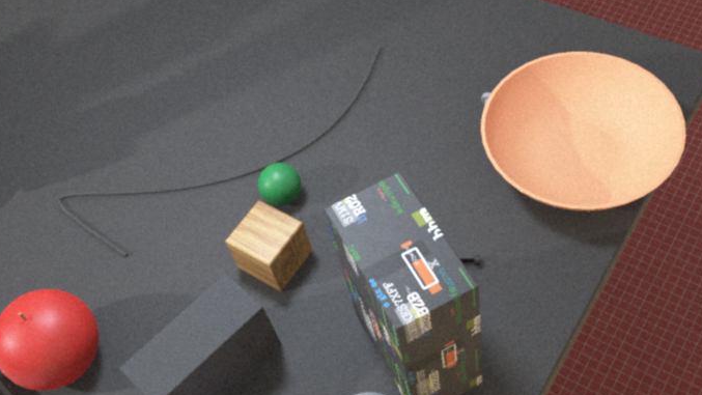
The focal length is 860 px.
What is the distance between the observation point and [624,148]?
0.781 meters

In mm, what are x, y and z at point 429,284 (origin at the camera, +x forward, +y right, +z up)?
(550, 51, -56)

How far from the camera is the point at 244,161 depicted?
2.758 ft

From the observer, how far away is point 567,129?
803mm

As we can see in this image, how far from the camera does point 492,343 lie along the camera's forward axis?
2.293 ft

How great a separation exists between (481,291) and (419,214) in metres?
0.174

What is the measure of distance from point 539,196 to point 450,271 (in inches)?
8.68

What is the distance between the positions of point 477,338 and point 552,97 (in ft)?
0.987

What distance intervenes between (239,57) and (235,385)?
1.225ft

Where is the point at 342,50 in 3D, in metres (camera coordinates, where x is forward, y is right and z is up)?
(0.905, -0.009, 0.155)

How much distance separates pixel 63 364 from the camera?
0.686 m

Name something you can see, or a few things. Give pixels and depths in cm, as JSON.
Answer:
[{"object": "ball", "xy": [279, 184], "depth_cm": 77.4}, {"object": "box", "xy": [410, 292], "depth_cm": 54.9}, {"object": "block", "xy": [203, 355], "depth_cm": 65.0}]

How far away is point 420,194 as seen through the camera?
0.790 metres

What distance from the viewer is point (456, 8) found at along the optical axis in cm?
91.6

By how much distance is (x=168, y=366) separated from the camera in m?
0.649
